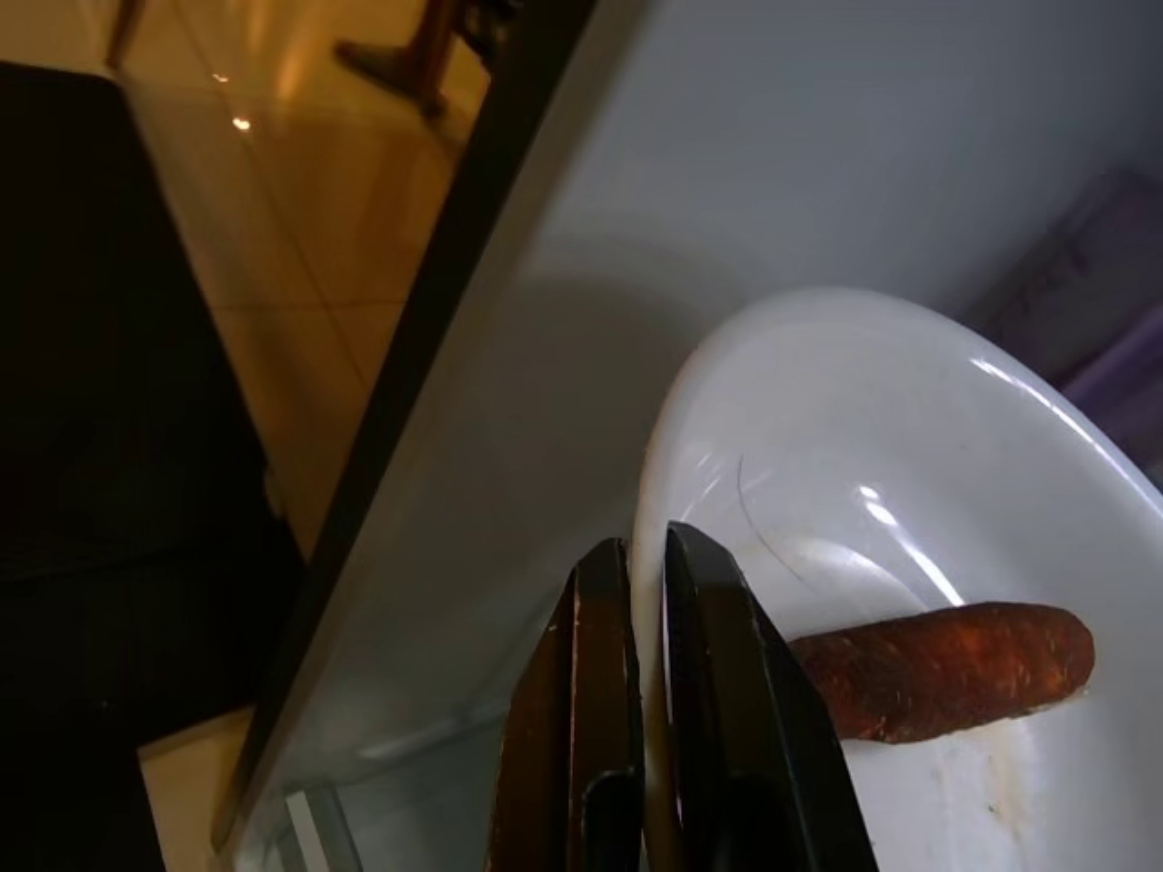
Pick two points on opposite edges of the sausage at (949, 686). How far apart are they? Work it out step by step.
Actual size ≈ 2.3 cm
Edges: (934, 610), (959, 731)
Size in pixels = √((959 - 934)² + (731 - 610)²) = 124 px
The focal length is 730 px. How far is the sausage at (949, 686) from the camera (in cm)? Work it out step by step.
Distance from the camera = focal length · actual size / size in pixels = 730 · 2.3 / 124 = 13.5 cm
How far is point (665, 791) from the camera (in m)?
0.078
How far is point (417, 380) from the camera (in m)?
0.231
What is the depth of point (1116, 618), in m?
0.166
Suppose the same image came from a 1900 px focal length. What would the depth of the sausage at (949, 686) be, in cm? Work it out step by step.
Distance from the camera = focal length · actual size / size in pixels = 1900 · 2.3 / 124 = 35.2 cm
